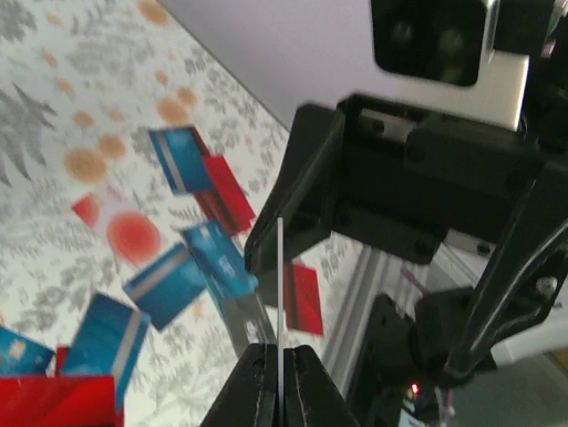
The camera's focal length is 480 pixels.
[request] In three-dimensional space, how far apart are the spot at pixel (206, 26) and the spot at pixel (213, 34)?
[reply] Straight-line distance, the spot at pixel (206, 26) to the spot at pixel (213, 34): 1.7 cm.
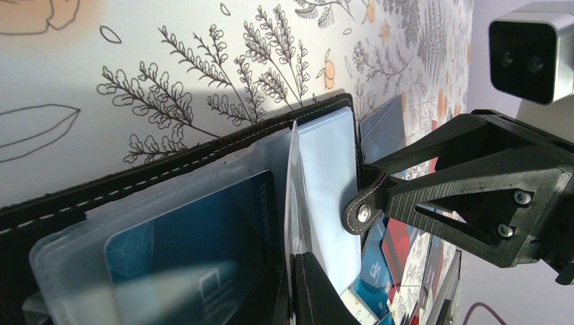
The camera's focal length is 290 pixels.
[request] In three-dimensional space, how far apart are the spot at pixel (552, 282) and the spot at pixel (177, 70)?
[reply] Straight-line distance, the spot at pixel (552, 282) to the spot at pixel (177, 70): 86.5 cm.
